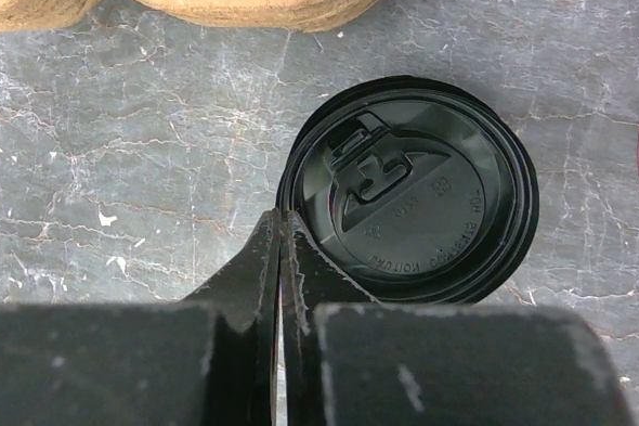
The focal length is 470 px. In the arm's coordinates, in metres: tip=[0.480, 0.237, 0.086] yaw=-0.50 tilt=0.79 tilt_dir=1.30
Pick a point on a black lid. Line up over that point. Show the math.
Black lid: at (407, 186)
Where the gripper would land: (301, 200)
Error right in the picture ~ 0.040 m
Error up in the picture ~ 0.007 m
Picture right, in the arm's axes = (cos(yaw), sin(yaw)) = (cos(-0.50), sin(-0.50)) = (0.878, -0.479)
Picture up, in the arm's axes = (-sin(yaw), cos(yaw)) = (0.479, 0.878)
Move = error right * picture right + error up * picture up = 0.040 * (0.878, -0.479) + 0.007 * (0.479, 0.878) = (0.038, -0.013) m
New position = tip + move = (0.480, 0.237) + (0.038, -0.013) = (0.518, 0.224) m
Distance to move = sqrt(0.038**2 + (-0.013)**2) = 0.040 m
Already lined up (within 0.02 m)? 0.040 >= 0.02, so no
